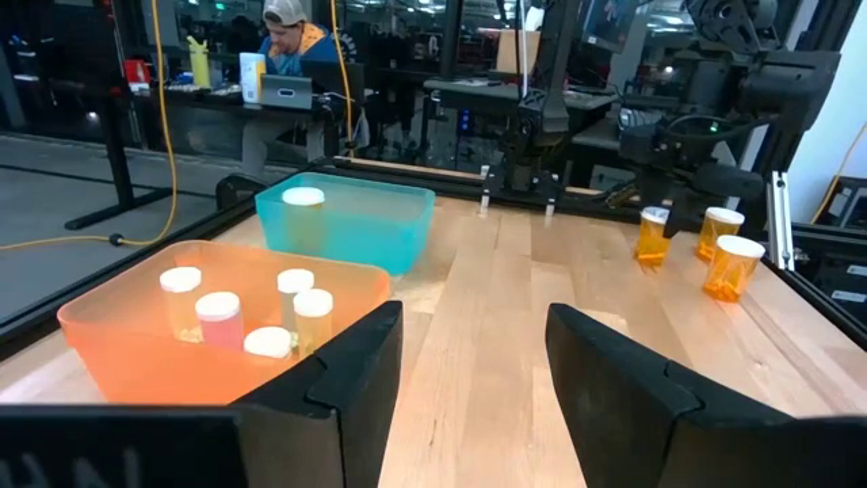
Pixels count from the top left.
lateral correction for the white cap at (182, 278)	Left.
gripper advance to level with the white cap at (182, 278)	19.6 centimeters.
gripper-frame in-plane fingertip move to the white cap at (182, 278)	19.8 centimeters left, then 7.4 centimeters down.
